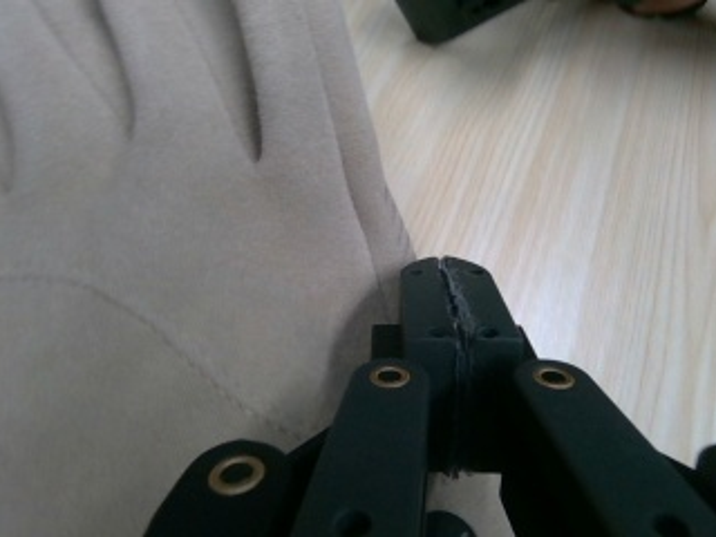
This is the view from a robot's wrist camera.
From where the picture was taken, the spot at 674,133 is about 0.178 meters away.
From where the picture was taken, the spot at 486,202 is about 0.146 meters away.
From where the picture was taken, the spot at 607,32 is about 0.195 meters away.
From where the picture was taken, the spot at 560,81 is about 0.176 meters away.
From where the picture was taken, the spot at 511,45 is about 0.178 meters away.
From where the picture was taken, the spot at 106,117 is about 0.114 meters away.
